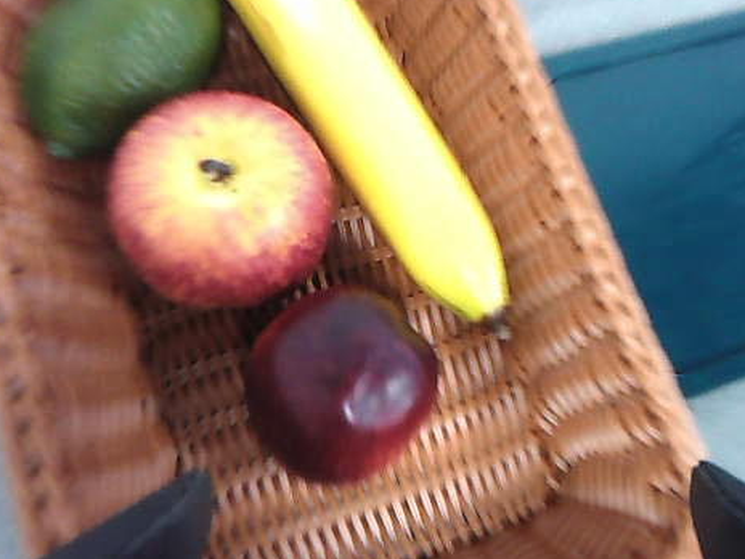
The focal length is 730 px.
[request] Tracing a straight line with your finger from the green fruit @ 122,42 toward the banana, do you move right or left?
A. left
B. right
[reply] B. right
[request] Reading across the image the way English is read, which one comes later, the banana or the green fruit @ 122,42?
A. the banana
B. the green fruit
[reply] A. the banana
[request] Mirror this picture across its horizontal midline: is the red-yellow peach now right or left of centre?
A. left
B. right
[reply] A. left
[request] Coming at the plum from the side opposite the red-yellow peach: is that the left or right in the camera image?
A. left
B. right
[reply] B. right
